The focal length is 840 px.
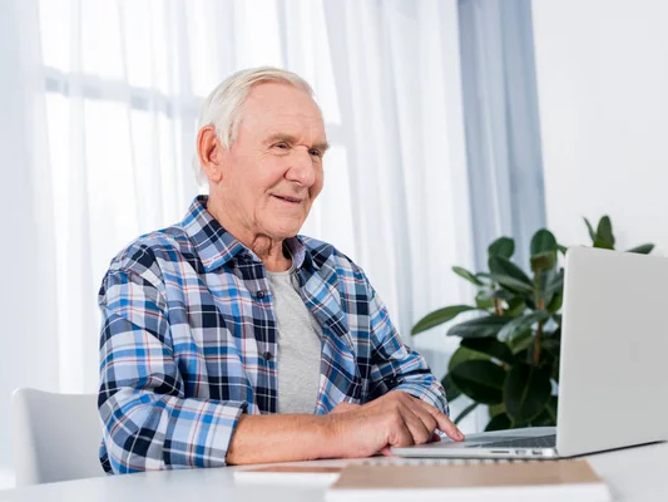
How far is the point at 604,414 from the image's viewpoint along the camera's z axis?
0.99m

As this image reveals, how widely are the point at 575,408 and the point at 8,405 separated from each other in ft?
5.99

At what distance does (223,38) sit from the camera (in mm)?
2950

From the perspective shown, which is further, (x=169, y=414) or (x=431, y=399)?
(x=431, y=399)

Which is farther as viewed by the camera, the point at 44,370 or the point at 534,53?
the point at 534,53

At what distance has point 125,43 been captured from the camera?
8.86 ft

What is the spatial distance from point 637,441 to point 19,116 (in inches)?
77.2

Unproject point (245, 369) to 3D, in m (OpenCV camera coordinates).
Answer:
(-0.15, 0.20, 1.40)

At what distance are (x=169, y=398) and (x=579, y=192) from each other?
246 cm

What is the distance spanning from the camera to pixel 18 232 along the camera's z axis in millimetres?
2377

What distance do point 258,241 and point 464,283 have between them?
7.38 feet

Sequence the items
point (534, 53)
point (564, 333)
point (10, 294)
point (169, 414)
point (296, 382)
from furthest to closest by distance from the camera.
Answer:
point (534, 53) → point (10, 294) → point (296, 382) → point (169, 414) → point (564, 333)

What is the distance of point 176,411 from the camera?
3.74 feet

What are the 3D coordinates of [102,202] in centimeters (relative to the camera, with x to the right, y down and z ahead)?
(-72, -15, 259)

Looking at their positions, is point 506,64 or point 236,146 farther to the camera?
point 506,64

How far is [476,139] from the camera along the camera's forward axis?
3.90m

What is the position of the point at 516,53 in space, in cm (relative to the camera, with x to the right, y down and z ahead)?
(85, -92, 389)

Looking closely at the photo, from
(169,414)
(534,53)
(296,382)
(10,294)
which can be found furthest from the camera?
(534,53)

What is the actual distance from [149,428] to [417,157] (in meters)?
2.67

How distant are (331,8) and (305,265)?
1991 millimetres

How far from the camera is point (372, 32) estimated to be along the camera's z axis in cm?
353

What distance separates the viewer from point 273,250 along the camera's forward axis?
164 centimetres

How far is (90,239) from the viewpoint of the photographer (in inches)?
101
